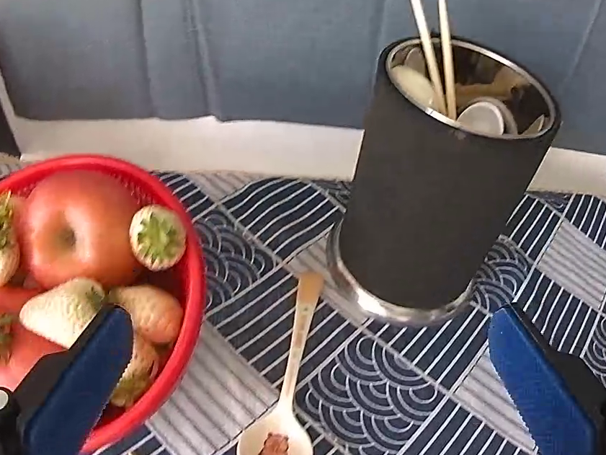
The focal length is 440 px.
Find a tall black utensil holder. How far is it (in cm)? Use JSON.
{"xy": [436, 190], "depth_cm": 21.8}
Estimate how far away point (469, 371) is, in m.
0.269
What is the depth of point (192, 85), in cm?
39.8
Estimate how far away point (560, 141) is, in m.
0.439
